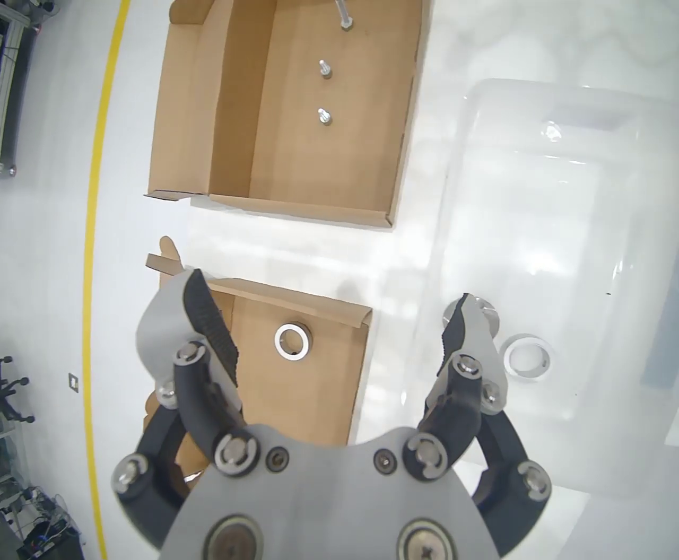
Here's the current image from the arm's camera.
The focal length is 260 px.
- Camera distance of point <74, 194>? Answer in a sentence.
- I'd estimate 155.6 cm.
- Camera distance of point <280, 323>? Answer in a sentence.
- I'd estimate 35.3 cm.
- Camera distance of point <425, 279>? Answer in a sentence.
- I'd estimate 29.0 cm.
